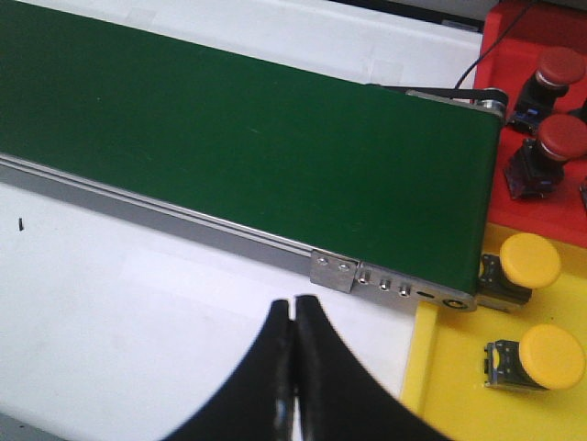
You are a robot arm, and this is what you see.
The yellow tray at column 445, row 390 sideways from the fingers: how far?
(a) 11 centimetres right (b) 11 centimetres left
a
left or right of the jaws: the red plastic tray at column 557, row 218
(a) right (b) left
a
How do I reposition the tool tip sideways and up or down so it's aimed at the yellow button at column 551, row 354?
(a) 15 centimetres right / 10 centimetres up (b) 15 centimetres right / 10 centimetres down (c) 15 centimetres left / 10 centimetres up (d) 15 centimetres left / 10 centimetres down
b
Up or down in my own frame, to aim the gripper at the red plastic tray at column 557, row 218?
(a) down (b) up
a
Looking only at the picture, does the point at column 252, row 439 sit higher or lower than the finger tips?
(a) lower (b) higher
a
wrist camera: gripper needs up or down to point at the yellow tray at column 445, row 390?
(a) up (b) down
b
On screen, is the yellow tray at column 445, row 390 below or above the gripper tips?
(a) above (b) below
b
